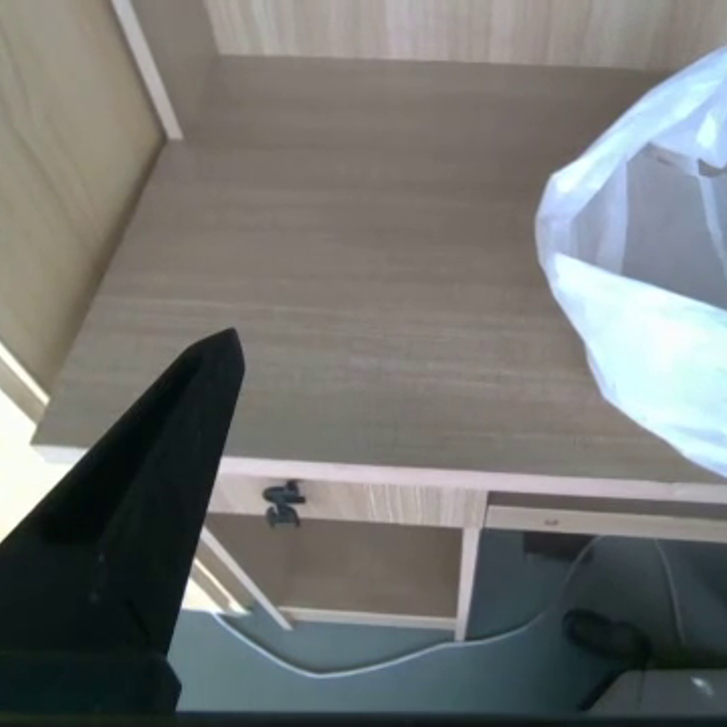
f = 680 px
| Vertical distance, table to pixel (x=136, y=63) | 75 mm |
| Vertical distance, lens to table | 406 mm |
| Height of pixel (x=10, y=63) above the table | 152 mm |
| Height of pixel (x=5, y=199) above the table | 93 mm |
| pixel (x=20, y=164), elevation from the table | 100 mm |
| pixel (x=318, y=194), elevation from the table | 0 mm |
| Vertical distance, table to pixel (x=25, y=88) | 132 mm |
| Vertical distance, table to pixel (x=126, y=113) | 52 mm |
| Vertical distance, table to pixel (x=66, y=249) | 25 mm |
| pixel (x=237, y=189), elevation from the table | 0 mm |
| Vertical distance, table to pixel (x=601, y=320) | 91 mm |
